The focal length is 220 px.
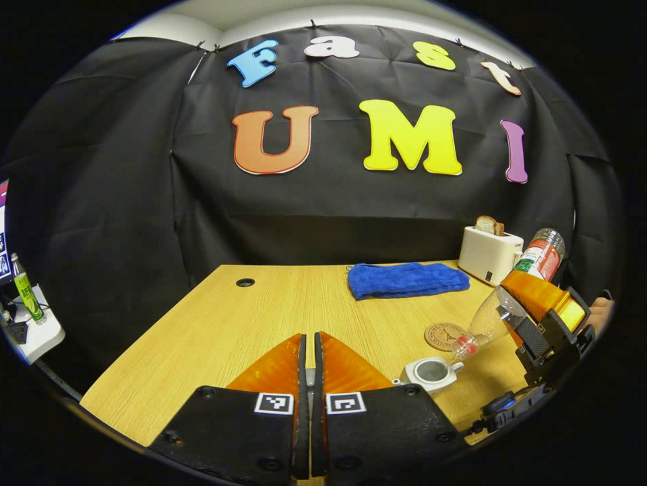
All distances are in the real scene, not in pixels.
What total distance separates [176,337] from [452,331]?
0.504 m

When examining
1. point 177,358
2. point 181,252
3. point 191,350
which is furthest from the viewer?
point 181,252

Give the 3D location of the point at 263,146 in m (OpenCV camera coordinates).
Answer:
(-0.198, -0.371, 0.639)

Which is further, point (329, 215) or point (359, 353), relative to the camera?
point (329, 215)

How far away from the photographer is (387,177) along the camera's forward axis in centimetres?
62.7

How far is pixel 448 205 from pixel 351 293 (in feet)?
1.496

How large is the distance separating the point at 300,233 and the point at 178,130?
0.685m

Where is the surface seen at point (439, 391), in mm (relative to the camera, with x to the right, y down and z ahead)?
(134, 187, 161)

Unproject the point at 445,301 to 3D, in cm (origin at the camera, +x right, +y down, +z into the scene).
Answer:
(29.6, 15.6, 44.2)

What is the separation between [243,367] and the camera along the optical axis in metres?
0.244

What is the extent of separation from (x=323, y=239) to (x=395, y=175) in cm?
32.9

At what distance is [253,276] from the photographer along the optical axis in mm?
600

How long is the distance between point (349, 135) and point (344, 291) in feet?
1.771

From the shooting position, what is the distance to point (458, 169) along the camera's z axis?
0.577 meters

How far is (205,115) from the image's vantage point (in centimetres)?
60.6

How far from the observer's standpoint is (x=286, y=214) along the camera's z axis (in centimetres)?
67.0

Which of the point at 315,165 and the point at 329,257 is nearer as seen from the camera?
the point at 315,165

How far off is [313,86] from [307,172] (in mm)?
404

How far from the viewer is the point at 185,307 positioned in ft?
1.260

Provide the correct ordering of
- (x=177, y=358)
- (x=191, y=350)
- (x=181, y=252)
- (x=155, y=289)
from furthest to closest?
(x=181, y=252), (x=155, y=289), (x=191, y=350), (x=177, y=358)

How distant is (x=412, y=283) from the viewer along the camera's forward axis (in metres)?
0.487

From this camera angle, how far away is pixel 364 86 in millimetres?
553

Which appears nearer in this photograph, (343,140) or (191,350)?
(191,350)
